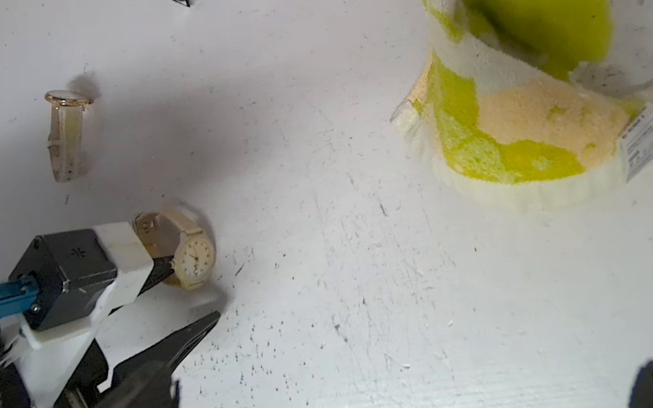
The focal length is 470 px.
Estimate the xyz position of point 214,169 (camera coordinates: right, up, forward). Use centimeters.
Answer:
(-8.5, 2.9, 38.6)

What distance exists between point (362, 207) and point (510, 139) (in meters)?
0.143

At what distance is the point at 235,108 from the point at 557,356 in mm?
278

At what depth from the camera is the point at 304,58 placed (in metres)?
0.348

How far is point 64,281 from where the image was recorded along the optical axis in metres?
0.260

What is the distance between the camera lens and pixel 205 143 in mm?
390

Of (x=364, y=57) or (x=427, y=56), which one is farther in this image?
(x=364, y=57)

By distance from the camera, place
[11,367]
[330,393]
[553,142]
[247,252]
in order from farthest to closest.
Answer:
[247,252], [330,393], [11,367], [553,142]

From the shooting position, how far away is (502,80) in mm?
180

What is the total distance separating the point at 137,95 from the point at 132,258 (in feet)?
0.650

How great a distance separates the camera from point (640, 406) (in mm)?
91

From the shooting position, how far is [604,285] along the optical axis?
259 millimetres

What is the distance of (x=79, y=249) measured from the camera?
0.891 feet

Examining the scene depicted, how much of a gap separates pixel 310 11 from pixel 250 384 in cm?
25.8

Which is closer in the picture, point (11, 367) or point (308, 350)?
point (11, 367)

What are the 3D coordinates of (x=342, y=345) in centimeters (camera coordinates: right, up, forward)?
(1.4, -8.6, 33.8)

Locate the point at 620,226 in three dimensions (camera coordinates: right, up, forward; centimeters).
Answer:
(17.1, -1.3, 25.3)

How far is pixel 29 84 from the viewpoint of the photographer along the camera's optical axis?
1.592 ft

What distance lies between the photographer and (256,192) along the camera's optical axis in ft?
1.208

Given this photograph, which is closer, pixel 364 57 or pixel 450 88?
pixel 450 88

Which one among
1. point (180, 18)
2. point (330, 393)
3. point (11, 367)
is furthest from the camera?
point (180, 18)

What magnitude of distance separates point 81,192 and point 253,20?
0.695 ft

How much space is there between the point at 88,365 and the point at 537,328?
0.260 m
